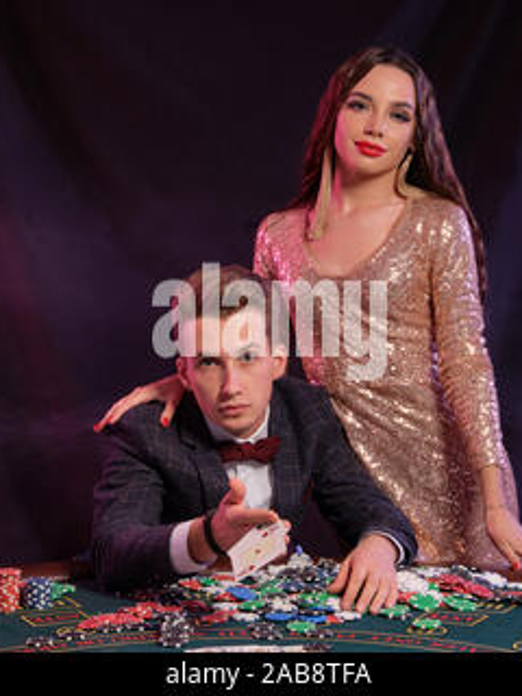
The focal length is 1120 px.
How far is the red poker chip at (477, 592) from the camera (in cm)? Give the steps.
Edge pixels: (465, 583), (494, 597)
Real size ~ 6.1 cm
Size in the image = sqrt((494 - 465)**2 + (597 - 583)**2) = 32 px
Depth = focal length * real size / size in the image = 1120 * 6.1 / 32 = 213.5 cm
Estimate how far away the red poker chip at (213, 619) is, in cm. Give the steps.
Edge pixels: (199, 620), (231, 615)
Real size ~ 5.6 cm
Size in the image = sqrt((231 - 199)**2 + (620 - 615)**2) = 32 px
Depth = focal length * real size / size in the image = 1120 * 5.6 / 32 = 196.0 cm
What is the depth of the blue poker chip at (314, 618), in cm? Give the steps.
Edge pixels: (299, 618), (327, 618)
Real size ~ 4.9 cm
Size in the image = 327 - 299 = 28 px
Depth = focal length * real size / size in the image = 1120 * 4.9 / 28 = 196.0 cm
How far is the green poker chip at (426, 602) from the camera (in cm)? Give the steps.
Edge pixels: (407, 601), (442, 602)
Real size ~ 6.4 cm
Size in the image = sqrt((442 - 407)**2 + (602 - 601)**2) = 35 px
Depth = focal length * real size / size in the image = 1120 * 6.4 / 35 = 204.8 cm
